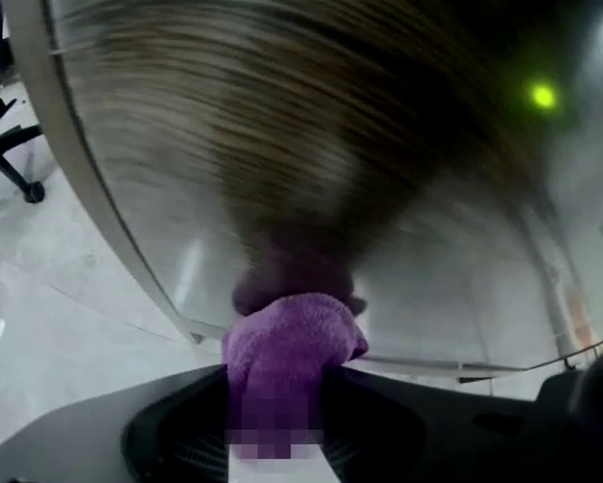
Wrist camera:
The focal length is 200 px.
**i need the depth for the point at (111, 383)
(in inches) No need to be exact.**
approximately 8 inches

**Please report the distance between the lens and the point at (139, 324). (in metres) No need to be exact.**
approximately 0.28 metres

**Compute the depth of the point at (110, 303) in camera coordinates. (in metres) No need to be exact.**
approximately 0.28 metres

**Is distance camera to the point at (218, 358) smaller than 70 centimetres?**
yes

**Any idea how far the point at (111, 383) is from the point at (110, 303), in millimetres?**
approximately 160 millimetres

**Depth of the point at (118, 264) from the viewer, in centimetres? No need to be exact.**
approximately 32 centimetres

